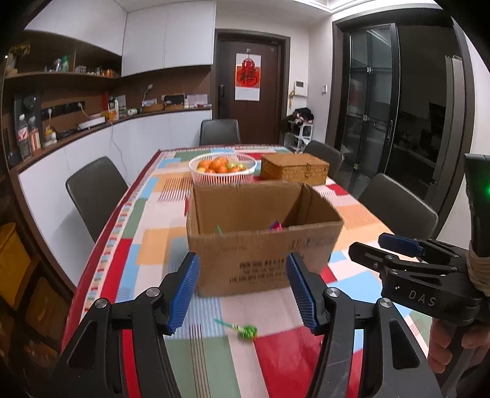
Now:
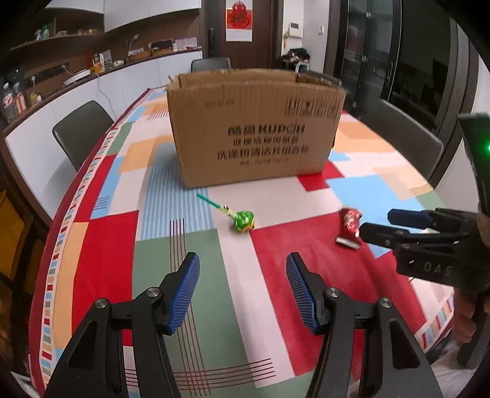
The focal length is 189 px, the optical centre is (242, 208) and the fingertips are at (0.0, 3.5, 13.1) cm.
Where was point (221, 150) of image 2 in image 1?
[232, 277]
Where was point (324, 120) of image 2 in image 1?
[322, 247]
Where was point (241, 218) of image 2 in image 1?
[247, 333]
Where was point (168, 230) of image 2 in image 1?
[188, 333]
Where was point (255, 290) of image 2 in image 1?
[256, 382]
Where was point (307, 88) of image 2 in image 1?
[309, 228]
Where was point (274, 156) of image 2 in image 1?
[276, 277]
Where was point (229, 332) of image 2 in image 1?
out of view
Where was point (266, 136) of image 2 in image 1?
[270, 267]
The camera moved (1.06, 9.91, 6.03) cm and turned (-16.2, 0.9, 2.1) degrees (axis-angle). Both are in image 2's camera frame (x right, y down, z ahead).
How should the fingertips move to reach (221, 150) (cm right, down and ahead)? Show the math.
In image 1: (232, 277)
Lens distortion: too large to triangulate
Depth: about 23.3 cm
Right of the camera: about -2.8 cm
Down from the camera: about -7.4 cm
From the fingertips = (right, down, depth) - fingertips = (-2.8, -7.4, 23.3) - (0.0, 3.5, 13.1) = (-2.8, -10.9, 10.2) cm
If I closed now, would that point be between the fingertips? no
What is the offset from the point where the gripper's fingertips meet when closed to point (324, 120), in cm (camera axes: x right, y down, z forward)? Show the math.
In image 1: (322, 247)
Lens distortion: too large to triangulate
Depth: about 22.0 cm
Right of the camera: about 11.1 cm
Down from the camera: about -12.0 cm
From the fingertips = (right, down, depth) - fingertips = (11.1, -12.0, 22.0) - (0.0, 3.5, 13.1) = (11.1, -15.5, 8.9) cm
If I closed now, would that point be between the fingertips? no
